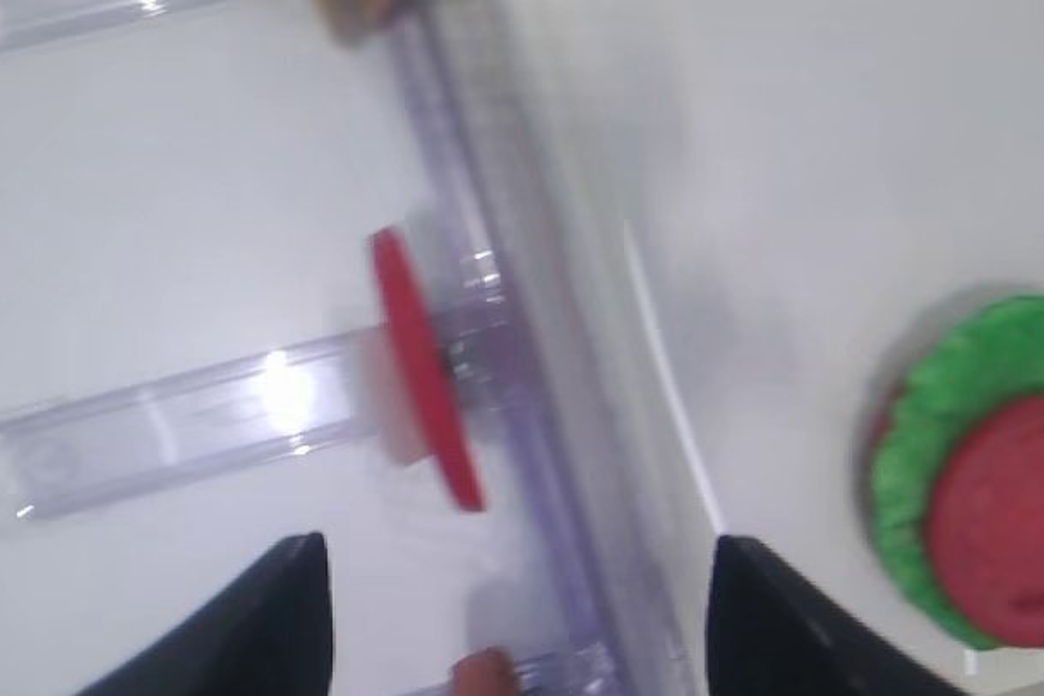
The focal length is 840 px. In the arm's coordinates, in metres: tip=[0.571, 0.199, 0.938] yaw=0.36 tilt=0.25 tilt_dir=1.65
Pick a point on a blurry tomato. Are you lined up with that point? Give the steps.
Blurry tomato: pixel (427, 371)
Where the gripper would land: (481, 394)
Offset right in the image ≈ -0.016 m
Offset up in the image ≈ 0.018 m
Image right, in the arm's axes = (cos(yaw), sin(yaw)) = (cos(0.36), sin(0.36)) = (0.936, 0.352)
Image up, in the arm's axes = (-sin(yaw), cos(yaw)) = (-0.352, 0.936)
Move = offset right · image right + offset up · image up = -0.016 · (0.936, 0.352) + 0.018 · (-0.352, 0.936) = (-0.021, 0.011) m
Goal = tip + move = (0.571, 0.199) + (-0.021, 0.011) = (0.550, 0.210) m
Distance to move = √((-0.021)² + 0.011²) = 0.024 m
Lined up (within 0.02 m)? 0.024 ≥ 0.02, so no
